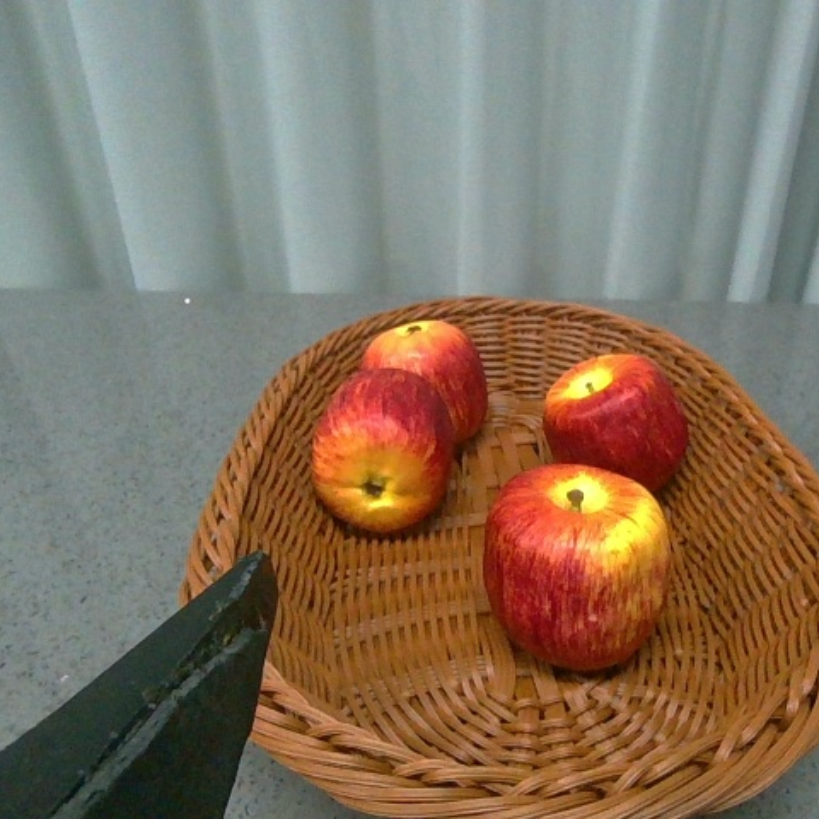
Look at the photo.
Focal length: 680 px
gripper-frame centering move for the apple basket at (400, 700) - left: 4.0 centimetres, down: 13.8 centimetres
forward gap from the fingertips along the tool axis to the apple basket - 8.2 centimetres
